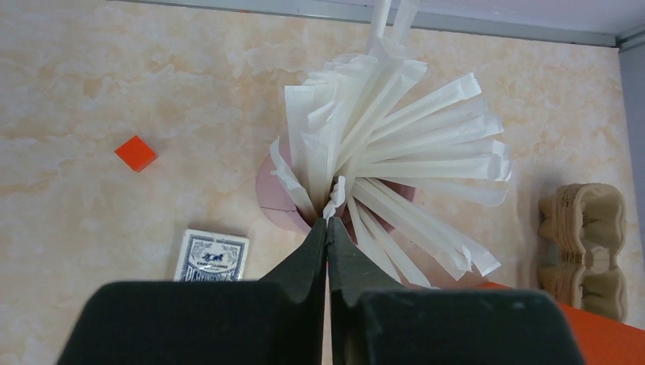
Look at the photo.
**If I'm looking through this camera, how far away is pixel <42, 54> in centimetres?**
31.0 cm

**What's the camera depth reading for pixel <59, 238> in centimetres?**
30.6 cm

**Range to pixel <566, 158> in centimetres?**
54.8 cm

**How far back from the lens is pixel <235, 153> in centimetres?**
36.5 cm

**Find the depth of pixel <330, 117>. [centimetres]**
15.5 cm

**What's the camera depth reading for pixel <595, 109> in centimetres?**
58.2 cm

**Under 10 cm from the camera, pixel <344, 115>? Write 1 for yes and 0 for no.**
0

